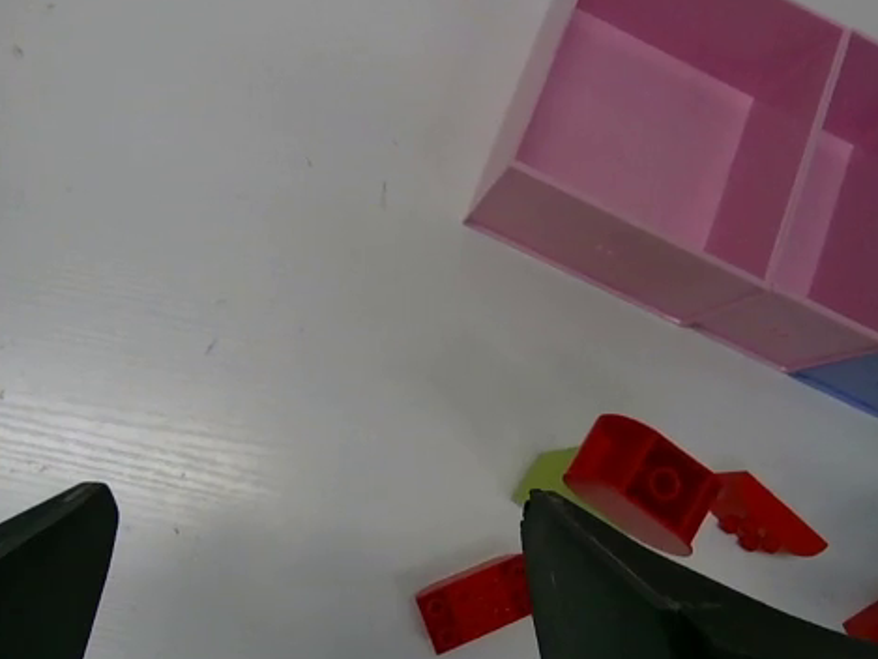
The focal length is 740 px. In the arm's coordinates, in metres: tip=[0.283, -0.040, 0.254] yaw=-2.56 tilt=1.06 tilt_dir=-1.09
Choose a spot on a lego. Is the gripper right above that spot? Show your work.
Lego: at (482, 600)
Going straight down, the gripper lands at: (247, 526)
Gap right in the picture ~ 0.120 m
Gap up in the picture ~ -0.037 m
Picture right, in the arm's axes = (cos(yaw), sin(yaw)) = (cos(-2.56), sin(-2.56)) = (-0.836, -0.549)
Picture up, in the arm's axes = (-sin(yaw), cos(yaw)) = (0.549, -0.836)
Move = gap right * picture right + gap up * picture up = 0.120 * (-0.836, -0.549) + (-0.037) * (0.549, -0.836) = (-0.121, -0.035) m
Target = tip + move = (0.283, -0.040) + (-0.121, -0.035) = (0.162, -0.075) m
Distance to move = sqrt((-0.121)**2 + (-0.035)**2) = 0.126 m
Lined up (within 0.02 m)? 0.126 >= 0.02, so no
